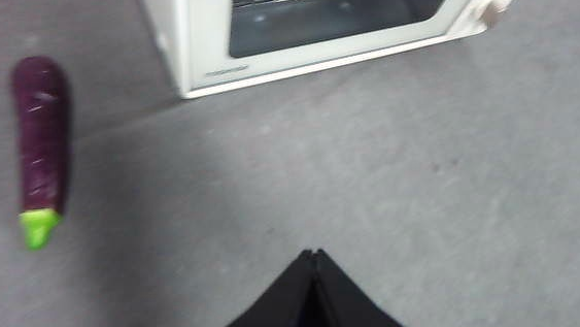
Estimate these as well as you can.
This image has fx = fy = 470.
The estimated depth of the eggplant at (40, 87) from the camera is 15.8 inches.
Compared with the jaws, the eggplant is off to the left.
